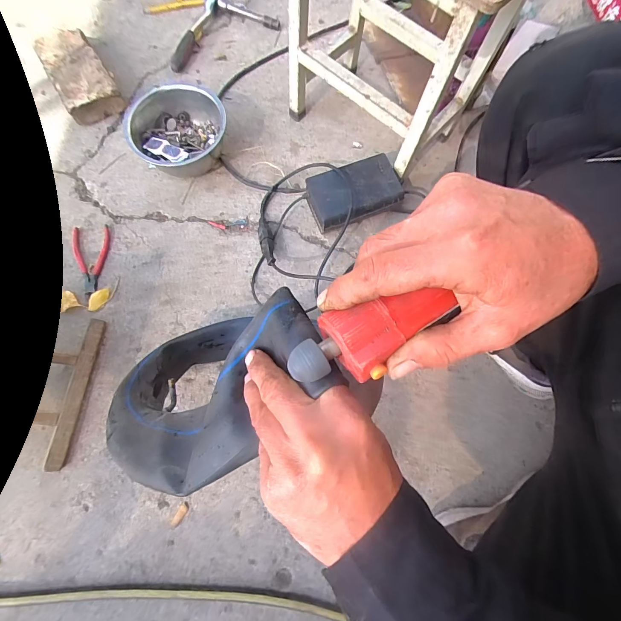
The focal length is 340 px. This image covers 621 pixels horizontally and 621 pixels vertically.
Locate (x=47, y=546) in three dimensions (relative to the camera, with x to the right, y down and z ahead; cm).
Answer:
(-38.6, 34.6, 49.3)

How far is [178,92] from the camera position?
0.63 metres

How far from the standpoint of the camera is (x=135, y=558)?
1.616 ft

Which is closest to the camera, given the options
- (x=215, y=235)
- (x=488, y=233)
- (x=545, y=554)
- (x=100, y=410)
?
(x=488, y=233)

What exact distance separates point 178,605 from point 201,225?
607 mm

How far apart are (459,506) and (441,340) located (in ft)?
1.59

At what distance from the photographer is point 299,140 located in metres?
0.71

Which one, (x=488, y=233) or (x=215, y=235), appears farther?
(x=215, y=235)

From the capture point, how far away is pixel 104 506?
51.1 centimetres

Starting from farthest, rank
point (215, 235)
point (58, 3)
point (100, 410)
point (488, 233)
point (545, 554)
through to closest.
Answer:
1. point (58, 3)
2. point (215, 235)
3. point (100, 410)
4. point (545, 554)
5. point (488, 233)

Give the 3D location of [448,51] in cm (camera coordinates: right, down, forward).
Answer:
(17.9, -33.5, 43.6)

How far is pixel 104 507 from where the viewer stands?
20.09 inches

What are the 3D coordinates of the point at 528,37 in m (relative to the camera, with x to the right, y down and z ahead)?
(0.411, -0.514, 0.633)

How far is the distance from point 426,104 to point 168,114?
1.599ft

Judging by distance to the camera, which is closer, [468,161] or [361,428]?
[361,428]

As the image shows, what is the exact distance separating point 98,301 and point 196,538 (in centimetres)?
41.7

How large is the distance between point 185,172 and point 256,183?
14.0cm

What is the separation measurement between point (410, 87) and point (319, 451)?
2.871 feet

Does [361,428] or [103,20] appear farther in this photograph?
[103,20]

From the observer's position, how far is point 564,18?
61.6 centimetres

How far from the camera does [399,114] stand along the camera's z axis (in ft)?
1.83

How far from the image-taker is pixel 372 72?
0.78 metres

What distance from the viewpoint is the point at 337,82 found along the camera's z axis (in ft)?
1.91
